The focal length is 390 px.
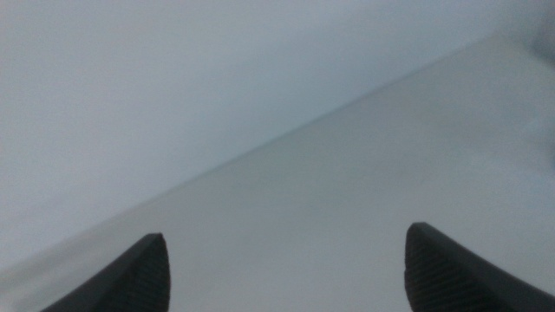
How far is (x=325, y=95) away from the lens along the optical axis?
65.1cm

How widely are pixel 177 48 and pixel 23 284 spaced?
1.363 ft

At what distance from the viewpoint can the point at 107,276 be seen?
0.295ft

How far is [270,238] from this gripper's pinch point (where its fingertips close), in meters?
0.452

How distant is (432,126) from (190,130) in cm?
39.8

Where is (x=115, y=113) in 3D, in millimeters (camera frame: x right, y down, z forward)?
(-202, -53, 496)

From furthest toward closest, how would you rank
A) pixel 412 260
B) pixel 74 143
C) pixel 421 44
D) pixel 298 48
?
pixel 421 44 > pixel 298 48 > pixel 74 143 > pixel 412 260

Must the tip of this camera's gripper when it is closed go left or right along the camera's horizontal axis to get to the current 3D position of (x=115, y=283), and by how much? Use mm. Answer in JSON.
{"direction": "left", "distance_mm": 39}

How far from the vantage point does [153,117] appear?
0.525 meters

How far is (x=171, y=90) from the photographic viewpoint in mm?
512

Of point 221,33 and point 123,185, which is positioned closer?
point 221,33

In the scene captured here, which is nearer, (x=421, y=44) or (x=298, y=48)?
(x=298, y=48)

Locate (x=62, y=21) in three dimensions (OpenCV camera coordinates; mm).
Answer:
(-218, -137, 400)

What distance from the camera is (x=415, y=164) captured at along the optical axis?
24.13 inches

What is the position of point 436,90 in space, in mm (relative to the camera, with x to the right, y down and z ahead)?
(294, -121, 726)

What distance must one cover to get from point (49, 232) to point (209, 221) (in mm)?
223

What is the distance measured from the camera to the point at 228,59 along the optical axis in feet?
1.717

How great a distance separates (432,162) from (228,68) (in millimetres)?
341

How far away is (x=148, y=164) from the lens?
1.869 ft

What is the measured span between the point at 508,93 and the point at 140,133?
2.008 ft

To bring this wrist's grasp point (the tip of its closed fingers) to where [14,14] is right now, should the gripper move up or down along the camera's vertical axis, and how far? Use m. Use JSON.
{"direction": "up", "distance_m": 0.167}

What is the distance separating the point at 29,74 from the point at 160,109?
0.152m

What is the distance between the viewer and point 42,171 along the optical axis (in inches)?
19.55

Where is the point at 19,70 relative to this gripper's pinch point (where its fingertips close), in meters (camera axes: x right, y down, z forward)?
(-0.272, -0.120, 0.291)

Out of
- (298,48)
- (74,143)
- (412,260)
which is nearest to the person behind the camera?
(412,260)

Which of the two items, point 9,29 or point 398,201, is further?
point 398,201

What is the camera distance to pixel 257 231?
574 millimetres
